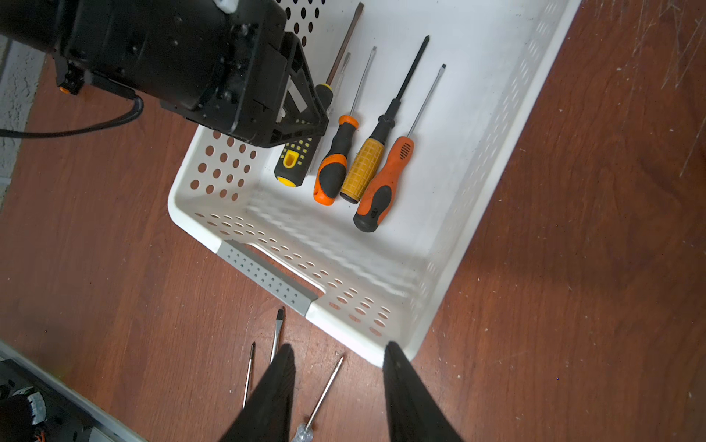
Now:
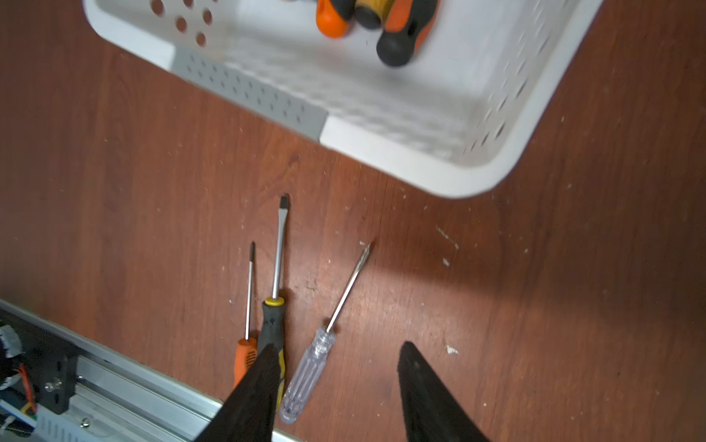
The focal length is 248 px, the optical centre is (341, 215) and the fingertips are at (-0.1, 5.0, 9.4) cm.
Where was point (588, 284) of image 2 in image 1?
[504, 410]
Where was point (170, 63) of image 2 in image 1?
[217, 250]
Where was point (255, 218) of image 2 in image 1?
[257, 323]
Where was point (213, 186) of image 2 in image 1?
[228, 293]
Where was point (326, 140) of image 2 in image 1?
[309, 318]
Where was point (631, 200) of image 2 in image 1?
[529, 346]
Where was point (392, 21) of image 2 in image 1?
[361, 208]
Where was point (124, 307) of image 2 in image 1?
[141, 385]
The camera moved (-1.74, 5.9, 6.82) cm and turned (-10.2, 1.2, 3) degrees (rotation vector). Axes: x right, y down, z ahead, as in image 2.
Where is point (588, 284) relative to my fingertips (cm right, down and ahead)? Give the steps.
Same point in image 1: (504, 410)
Lens distortion: small
With the camera's turn undone = (504, 410) rotated by (10.2, -1.2, -3) degrees = (488, 338)
Shift in x = 488 − 588 = -100 px
Pixels from centre = 488 − 341 = 147 px
Depth = (focal length × move right − pixels from centre × move ahead) ÷ shift = (248 × (-1.74) − 147 × 6.82) ÷ (-100) = (-431.52 − 1002.54) ÷ (-100) = -1434.06 ÷ (-100) = 14.3 cm
Right of the camera ≈ 14.3 cm
Down from the camera ≈ 3.7 cm
From the fingertips = (right, down, depth) − fingertips = (14.3, 3.7, 14.3) − (-0.1, 5.0, 9.4) = (14.4, -1.3, 4.9) cm
Between the fingers? no
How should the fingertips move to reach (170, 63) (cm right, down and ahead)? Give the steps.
Same point in image 1: (217, 250)
Lens distortion: small, but non-square pixels can throw off triangulation
Depth by eye ≈ 10.9 cm
Right of the camera ≈ -7.5 cm
Down from the camera ≈ -6.3 cm
From the fingertips = (right, down, depth) − fingertips = (-7.5, -6.3, 10.9) − (-0.1, 5.0, 9.4) = (-7.4, -11.3, 1.5) cm
Between the fingers? no
